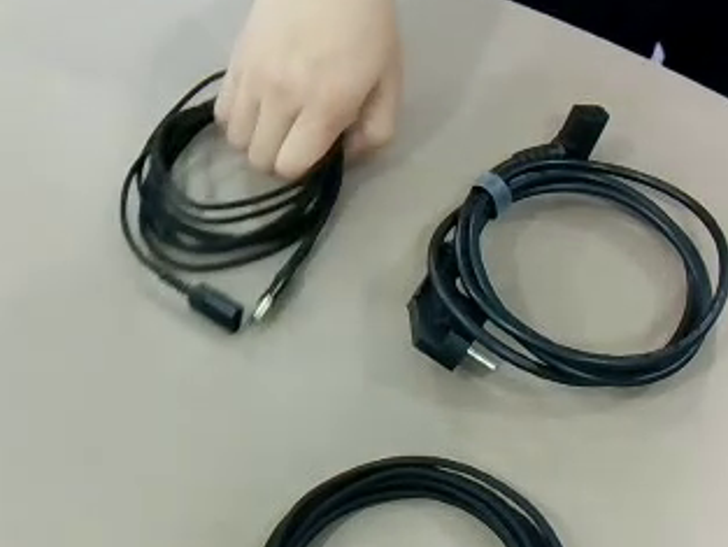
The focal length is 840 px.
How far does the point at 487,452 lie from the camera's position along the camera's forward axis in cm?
40.3

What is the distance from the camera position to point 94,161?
1.798 feet

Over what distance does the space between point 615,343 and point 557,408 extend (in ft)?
0.16

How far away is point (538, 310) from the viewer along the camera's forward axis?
0.44m

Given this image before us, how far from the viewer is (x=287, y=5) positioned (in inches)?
17.78

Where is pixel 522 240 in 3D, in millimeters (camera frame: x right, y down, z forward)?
(89, -19, 469)

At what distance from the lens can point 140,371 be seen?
453 mm

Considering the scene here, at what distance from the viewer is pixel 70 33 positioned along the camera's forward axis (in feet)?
2.08

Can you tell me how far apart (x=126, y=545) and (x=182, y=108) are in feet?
0.94

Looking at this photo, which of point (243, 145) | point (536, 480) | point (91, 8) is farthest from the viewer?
point (91, 8)

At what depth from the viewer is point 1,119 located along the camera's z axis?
59.1cm

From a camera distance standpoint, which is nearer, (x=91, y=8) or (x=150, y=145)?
(x=150, y=145)

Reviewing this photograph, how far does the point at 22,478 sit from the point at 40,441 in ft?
0.08

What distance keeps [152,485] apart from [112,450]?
3.3 cm

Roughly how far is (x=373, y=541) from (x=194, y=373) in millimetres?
136

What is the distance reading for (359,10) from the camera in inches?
17.66

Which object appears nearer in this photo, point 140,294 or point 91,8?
point 140,294

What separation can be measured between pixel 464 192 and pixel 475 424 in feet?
0.48

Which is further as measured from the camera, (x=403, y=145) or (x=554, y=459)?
(x=403, y=145)

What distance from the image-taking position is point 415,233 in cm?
48.0

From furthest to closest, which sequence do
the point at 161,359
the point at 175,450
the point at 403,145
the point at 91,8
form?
the point at 91,8 → the point at 403,145 → the point at 161,359 → the point at 175,450

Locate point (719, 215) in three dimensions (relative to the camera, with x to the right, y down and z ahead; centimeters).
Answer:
(20.8, -3.9, 46.3)

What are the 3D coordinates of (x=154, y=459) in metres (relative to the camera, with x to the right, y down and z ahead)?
(-0.109, 0.096, 0.422)
